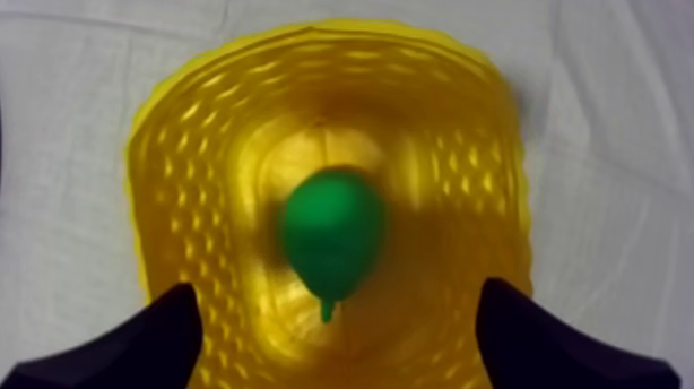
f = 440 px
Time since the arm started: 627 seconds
What's the depth to the yellow basket at pixel (190, 154)? Answer in cm. A rough figure will do.
Somewhere near 22 cm.
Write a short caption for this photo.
A green teardrop-shaped object sits in a yellow basket between two dark gripper fingers.
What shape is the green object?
A rounded teardrop with a short stem
how far the yellow basket at pixel (190, 154) from the surface at (178, 93)
Answer in cm. A rough figure will do.
It comes to 5 cm.
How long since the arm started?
627 seconds
What distance separates the surface at (178, 93) from the camera? Answer in cm. A rough figure will do.
Maybe 18 cm.
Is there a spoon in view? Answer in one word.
No
